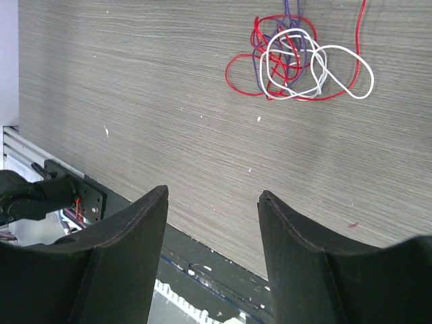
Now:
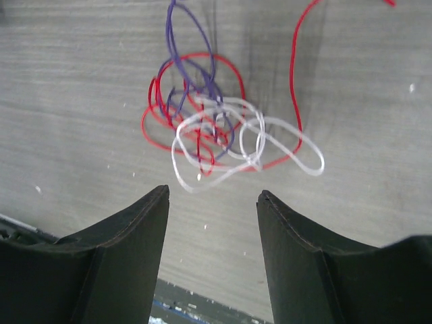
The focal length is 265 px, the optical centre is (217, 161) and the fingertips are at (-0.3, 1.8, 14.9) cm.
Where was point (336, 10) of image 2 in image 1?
out of view
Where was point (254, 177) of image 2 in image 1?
[307, 118]
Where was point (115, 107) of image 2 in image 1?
[208, 57]
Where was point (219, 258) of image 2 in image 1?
[253, 206]
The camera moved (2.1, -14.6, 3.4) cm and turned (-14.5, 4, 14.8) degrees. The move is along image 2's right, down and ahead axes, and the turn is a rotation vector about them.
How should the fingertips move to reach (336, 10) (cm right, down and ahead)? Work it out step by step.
Match in image 1: out of view, so can't triangulate
Estimated depth ~ 15.0 cm
Right of the camera ~ 6.9 cm
Down from the camera ~ -8.7 cm
From the fingertips = (right, down, depth) - fingertips = (6.9, -8.7, 15.0) - (-0.3, 1.8, 14.9) = (7.2, -10.5, 0.1) cm
Between the fingers? no
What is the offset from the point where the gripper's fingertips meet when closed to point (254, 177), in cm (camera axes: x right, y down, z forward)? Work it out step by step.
Match in image 1: (307, 118)
Lens distortion: small
Corrected for the turn = (307, 118) rotated by (14.5, -4, -14.8) degrees = (270, 25)
Disparity in y = 25 - 177 = -152 px
Pixels from centre = 25 - 161 = -136 px
Depth = (focal length * move down - pixels from centre * move ahead) / disparity = (265 * (-14.6) - (-136) * 3.4) / (-152) = (-3869 - (-462.4)) / (-152) = -3406.6 / (-152) = 22.4 cm
Right of the camera = (x - centre x) * depth / focal length = (254 - 217) * 22.4 / 265 = 3.1 cm
Down from the camera = (y - centre y) * depth / focal length = (177 - 161) * 22.4 / 265 = 1.4 cm
From the fingertips = (right, down, depth) - fingertips = (3.1, 1.4, 22.4) - (-0.3, 1.8, 14.9) = (3.4, -0.4, 7.5) cm
Between the fingers? no
